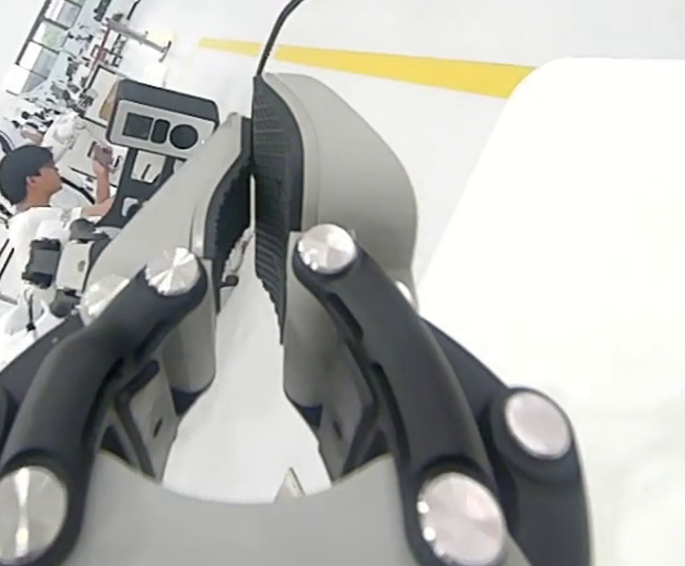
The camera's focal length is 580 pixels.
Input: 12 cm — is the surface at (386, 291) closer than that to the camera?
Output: Yes
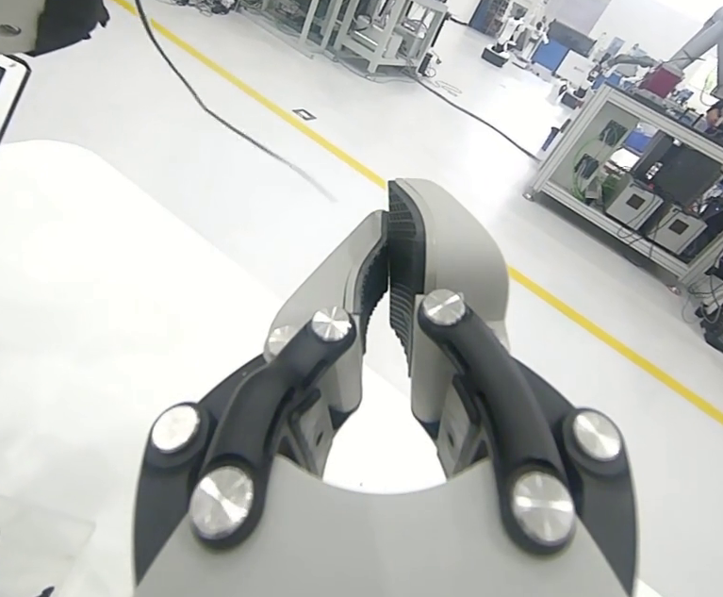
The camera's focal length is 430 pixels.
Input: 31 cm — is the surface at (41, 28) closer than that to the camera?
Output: Yes
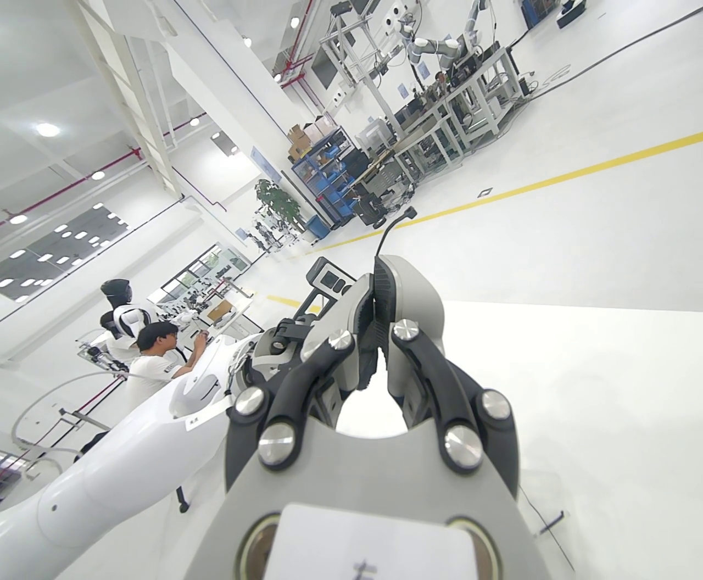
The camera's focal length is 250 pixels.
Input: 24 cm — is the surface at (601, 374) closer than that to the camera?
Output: No
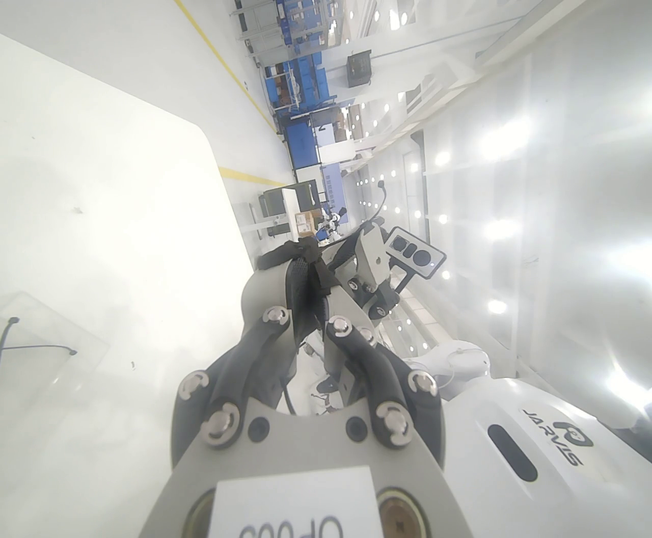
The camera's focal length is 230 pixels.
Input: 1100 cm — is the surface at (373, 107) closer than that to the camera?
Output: Yes
